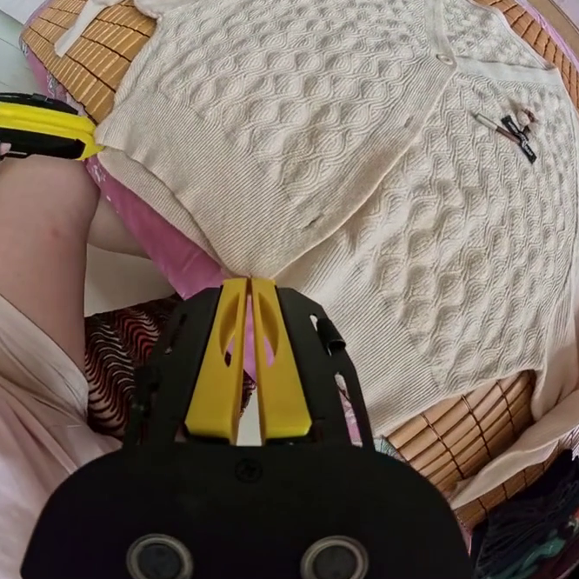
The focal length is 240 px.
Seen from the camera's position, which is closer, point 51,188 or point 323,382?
point 323,382

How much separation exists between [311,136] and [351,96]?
0.052m

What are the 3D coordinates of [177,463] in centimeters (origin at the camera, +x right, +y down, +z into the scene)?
(-2.3, 4.0, 4.3)

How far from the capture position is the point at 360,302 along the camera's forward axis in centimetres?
16.8

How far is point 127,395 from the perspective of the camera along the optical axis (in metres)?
0.256

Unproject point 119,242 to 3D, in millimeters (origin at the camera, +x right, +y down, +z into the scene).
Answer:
(-292, -82, 350)

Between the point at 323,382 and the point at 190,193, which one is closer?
the point at 323,382

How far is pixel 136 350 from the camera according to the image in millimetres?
319

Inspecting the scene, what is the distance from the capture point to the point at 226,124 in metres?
0.155

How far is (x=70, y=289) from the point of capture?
20.9 cm

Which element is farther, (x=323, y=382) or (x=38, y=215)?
(x=38, y=215)

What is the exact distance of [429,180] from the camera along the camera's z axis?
158 mm

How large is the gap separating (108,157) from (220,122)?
117 millimetres

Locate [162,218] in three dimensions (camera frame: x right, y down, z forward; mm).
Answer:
(-106, -60, 181)

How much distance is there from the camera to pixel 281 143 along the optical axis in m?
0.157

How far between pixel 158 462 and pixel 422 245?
0.187 metres

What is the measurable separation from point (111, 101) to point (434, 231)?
31.9 cm

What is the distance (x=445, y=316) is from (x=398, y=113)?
0.157 meters

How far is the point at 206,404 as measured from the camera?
0.062m

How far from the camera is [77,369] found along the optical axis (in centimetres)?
19.7

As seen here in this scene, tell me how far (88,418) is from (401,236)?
387 millimetres
